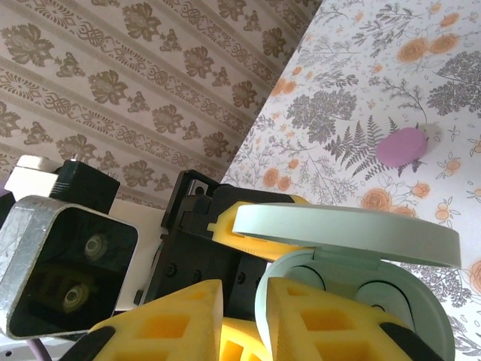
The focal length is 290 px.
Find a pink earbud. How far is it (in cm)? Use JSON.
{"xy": [400, 145], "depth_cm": 37.2}
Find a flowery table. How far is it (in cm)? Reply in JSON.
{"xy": [375, 67], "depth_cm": 47.5}
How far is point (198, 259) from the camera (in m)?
0.148
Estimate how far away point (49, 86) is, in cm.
52.8
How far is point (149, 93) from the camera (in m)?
0.614
